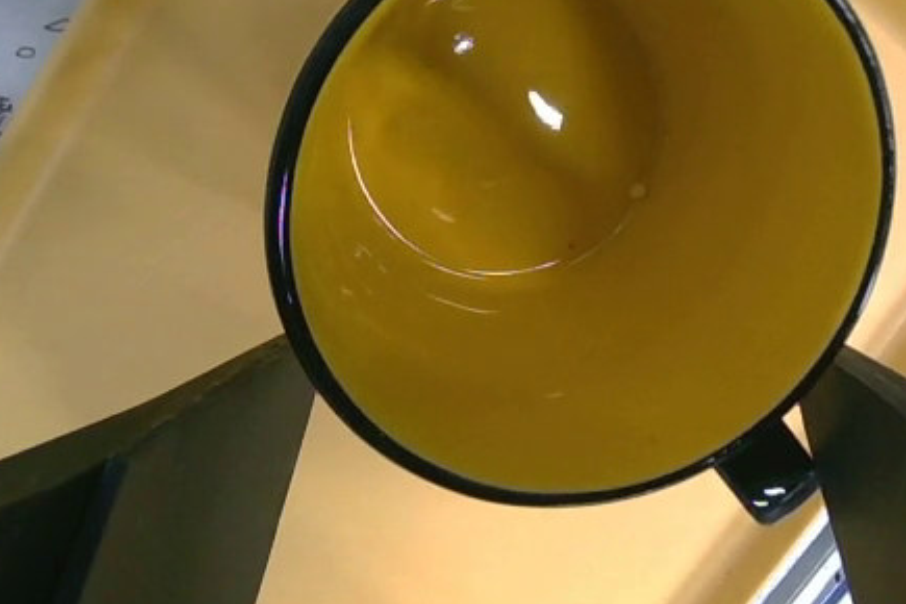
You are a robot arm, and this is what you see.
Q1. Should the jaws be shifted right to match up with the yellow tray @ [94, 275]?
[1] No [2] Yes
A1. 1

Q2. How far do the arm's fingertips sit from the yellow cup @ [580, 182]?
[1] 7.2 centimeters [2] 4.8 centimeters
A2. 2

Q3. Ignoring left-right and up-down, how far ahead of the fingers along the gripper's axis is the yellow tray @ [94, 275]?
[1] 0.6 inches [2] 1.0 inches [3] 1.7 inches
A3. 2

